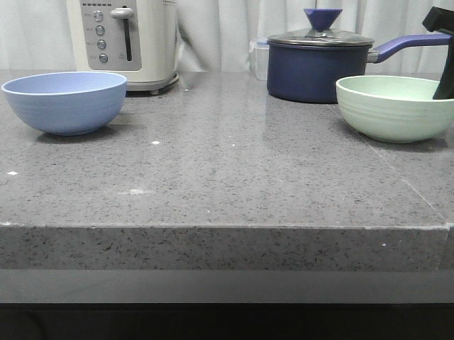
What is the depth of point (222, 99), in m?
0.85
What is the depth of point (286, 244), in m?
0.25
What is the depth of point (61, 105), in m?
0.36
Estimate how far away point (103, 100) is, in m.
0.38
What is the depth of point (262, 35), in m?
0.80
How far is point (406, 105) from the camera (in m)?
0.34
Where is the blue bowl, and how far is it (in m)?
(55, 103), 0.356 m
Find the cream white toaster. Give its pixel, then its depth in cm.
(135, 40), 54.3 cm
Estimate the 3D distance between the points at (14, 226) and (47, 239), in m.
0.02
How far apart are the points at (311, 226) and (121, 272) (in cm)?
15.6
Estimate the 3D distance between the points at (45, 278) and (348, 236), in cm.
24.0
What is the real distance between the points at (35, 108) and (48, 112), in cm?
1.3
